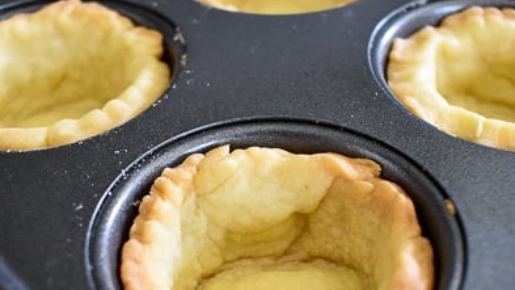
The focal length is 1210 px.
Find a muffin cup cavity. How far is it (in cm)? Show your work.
Position in the image: (291, 143)
Opposite edges: (100, 206), (459, 225)
Size in the image = sqrt((459 - 100)**2 + (225 - 206)**2) = 360 px
Real size ~ 7.0 cm
Depth = focal length * real size / size in the image = 1210 * 7.0 / 360 = 23.5 cm
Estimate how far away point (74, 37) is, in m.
0.28
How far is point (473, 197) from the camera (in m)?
0.23
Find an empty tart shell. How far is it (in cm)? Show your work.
Position in the image: (275, 261)
Opposite edges: (123, 259), (433, 267)
Size in the image = sqrt((433 - 123)**2 + (267 - 259)**2) = 310 px
Real size ~ 6.1 cm
Depth = focal length * real size / size in the image = 1210 * 6.1 / 310 = 23.8 cm
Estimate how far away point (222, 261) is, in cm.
25.2
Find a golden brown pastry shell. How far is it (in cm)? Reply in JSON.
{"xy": [49, 78], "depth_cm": 29.0}
